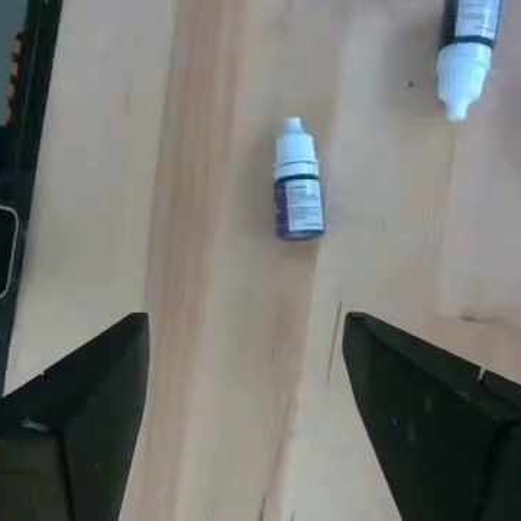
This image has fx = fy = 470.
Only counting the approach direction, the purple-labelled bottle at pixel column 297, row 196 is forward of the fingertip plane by 80 mm.
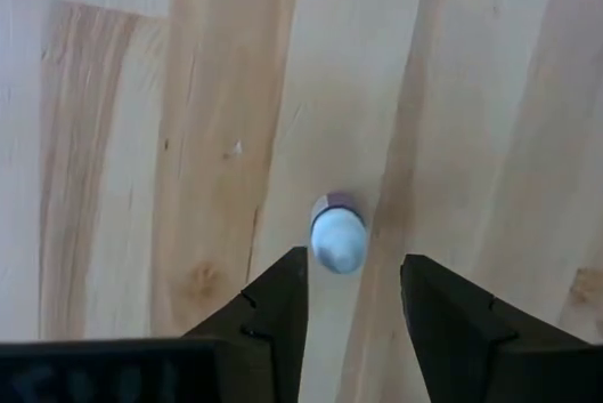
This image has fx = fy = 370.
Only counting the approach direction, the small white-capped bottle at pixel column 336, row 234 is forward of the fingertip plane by 10 mm.
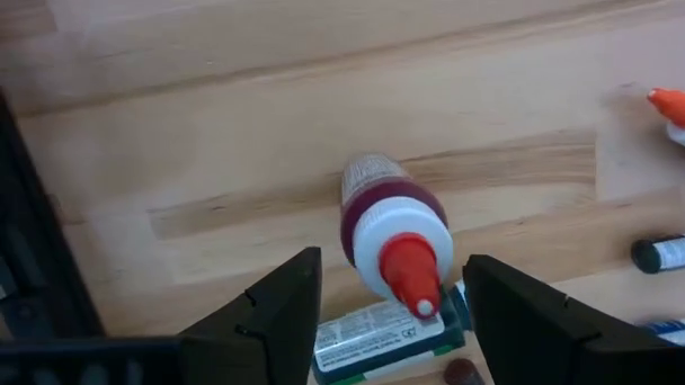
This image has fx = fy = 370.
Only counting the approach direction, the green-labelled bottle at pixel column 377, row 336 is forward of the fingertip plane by 45 mm.
